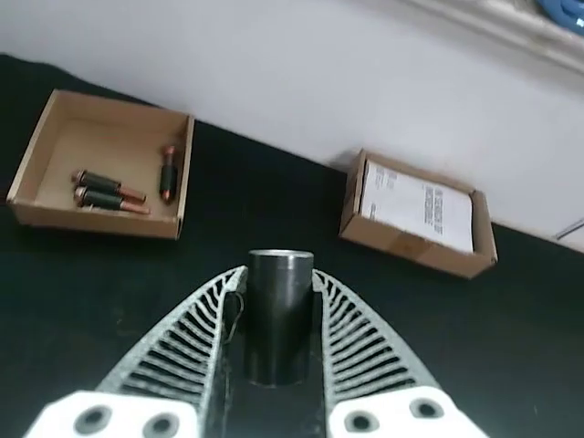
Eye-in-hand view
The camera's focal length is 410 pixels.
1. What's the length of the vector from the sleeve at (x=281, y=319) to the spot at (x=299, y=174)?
Just about 0.463 meters.
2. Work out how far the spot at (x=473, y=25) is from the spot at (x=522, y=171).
Around 0.235 meters.
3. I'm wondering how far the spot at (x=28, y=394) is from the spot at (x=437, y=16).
I get 0.509 meters.
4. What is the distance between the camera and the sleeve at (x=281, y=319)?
About 0.119 meters from the camera.
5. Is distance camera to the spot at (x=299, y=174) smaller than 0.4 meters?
no
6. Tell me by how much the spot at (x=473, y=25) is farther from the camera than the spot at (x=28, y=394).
0.070 meters farther.
